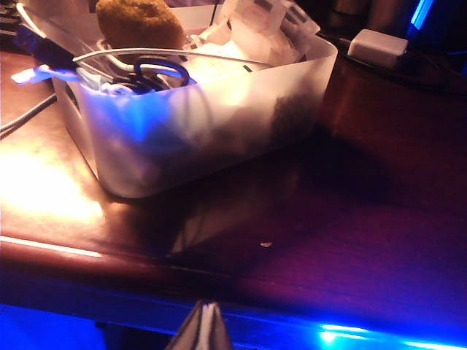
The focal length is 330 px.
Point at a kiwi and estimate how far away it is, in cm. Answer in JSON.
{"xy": [140, 22], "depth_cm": 25.4}
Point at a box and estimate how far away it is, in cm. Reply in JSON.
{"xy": [219, 123], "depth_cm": 24.5}
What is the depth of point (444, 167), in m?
0.323
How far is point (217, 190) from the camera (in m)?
0.260
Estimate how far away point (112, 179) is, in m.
0.235
